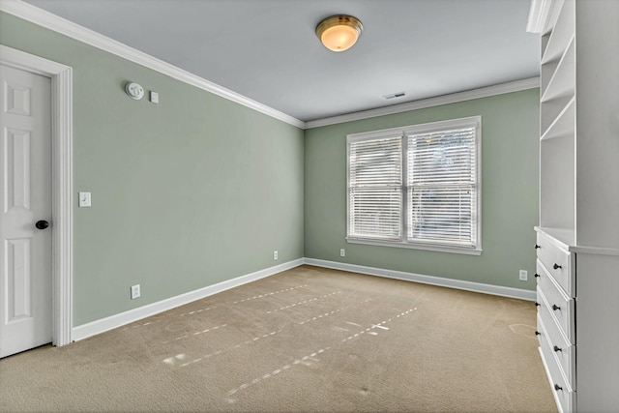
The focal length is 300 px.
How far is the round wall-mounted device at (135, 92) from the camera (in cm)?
286.9
